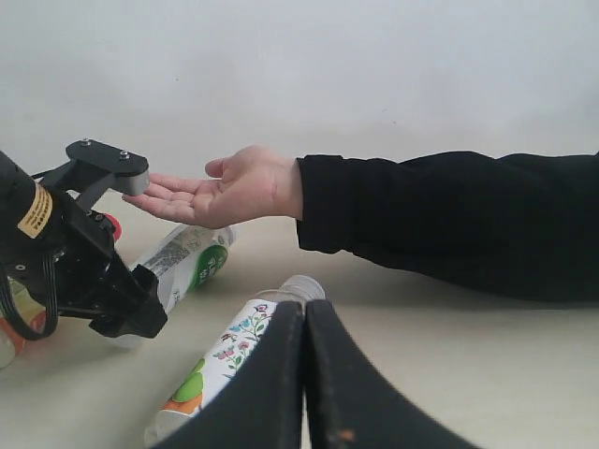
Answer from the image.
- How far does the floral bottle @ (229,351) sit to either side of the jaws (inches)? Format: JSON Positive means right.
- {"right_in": -1.8}
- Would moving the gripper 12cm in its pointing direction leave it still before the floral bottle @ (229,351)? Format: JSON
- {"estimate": true}
